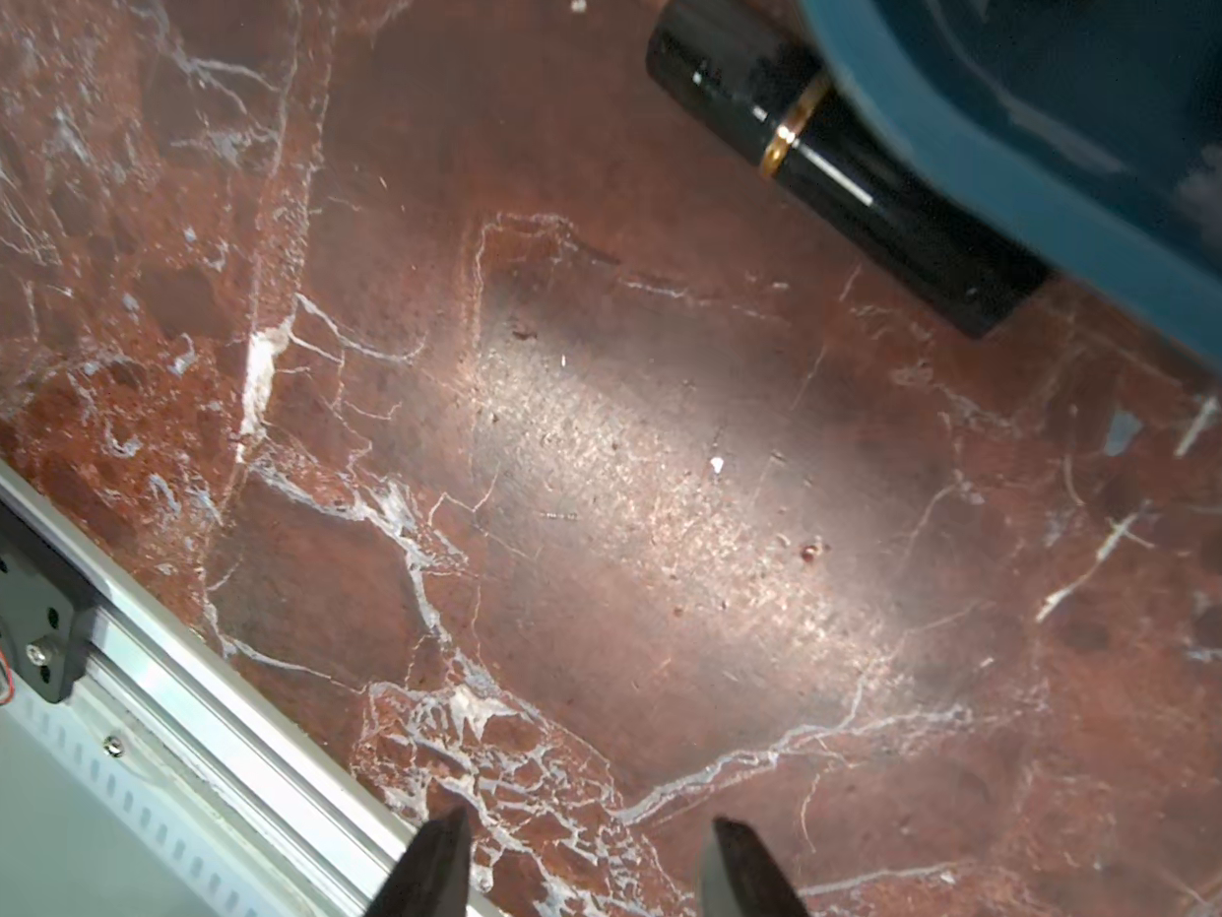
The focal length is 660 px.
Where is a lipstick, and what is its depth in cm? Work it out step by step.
Pixel: (834, 149)
Edges: (663, 8), (1017, 307)
Span in the image = √((1017 - 663)² + (307 - 8)²) = 463 px
Physical span ≈ 7.9 cm
Distance from the camera = focal length × physical span / span in the image = 660 × 7.9 / 463 = 11.3 cm
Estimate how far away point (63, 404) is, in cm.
24.4
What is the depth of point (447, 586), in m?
0.202
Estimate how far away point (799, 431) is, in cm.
15.0
